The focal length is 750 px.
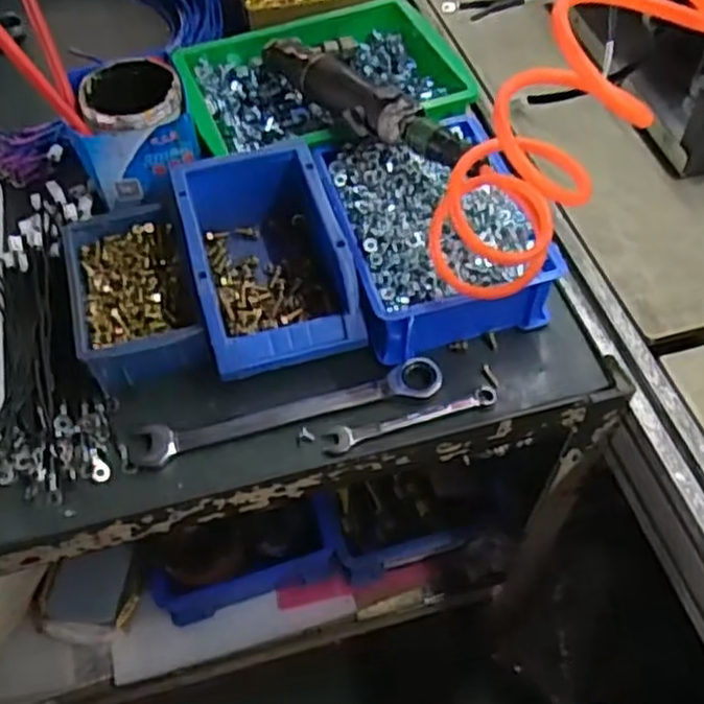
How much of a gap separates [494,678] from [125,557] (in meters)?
0.59

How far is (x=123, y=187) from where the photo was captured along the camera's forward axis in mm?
648

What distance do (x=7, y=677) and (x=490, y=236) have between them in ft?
2.41

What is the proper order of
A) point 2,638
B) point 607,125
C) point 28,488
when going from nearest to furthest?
point 28,488 → point 607,125 → point 2,638

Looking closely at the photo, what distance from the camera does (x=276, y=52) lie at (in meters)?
0.70

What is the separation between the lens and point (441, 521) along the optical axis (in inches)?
34.52

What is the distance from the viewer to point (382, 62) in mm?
763

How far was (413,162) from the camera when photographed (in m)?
0.61

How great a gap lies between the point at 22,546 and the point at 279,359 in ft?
0.70

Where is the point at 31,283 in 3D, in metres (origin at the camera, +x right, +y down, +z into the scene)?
(-0.263, -0.056, 0.619)

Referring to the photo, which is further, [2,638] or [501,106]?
[2,638]

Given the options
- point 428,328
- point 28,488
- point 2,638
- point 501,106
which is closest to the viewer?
point 501,106

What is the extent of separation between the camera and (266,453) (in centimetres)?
54.2

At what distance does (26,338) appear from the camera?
1.932 feet

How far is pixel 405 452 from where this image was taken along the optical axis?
0.55 m

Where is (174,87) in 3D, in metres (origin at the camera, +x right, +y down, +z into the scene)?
(-0.147, -0.220, 0.626)

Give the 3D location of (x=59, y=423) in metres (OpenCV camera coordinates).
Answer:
(-0.209, 0.051, 0.539)

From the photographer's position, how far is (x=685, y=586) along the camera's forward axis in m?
0.55

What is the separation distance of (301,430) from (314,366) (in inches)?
2.16

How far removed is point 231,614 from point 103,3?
0.73 metres

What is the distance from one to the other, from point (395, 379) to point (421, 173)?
0.17 meters

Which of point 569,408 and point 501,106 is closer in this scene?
point 501,106

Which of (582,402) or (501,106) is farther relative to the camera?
(582,402)
